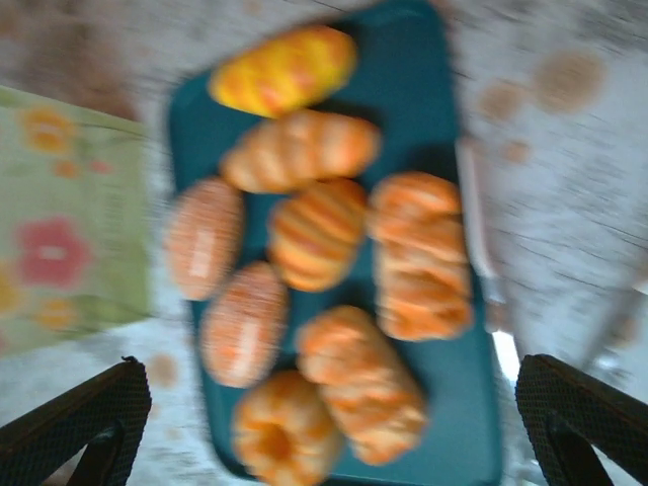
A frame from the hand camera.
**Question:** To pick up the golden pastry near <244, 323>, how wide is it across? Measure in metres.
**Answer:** Roughly 0.064 metres.

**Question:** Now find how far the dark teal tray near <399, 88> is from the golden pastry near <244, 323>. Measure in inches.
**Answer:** roughly 8.4 inches

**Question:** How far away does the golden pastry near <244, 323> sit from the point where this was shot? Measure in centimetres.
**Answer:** Maybe 30.5 centimetres.

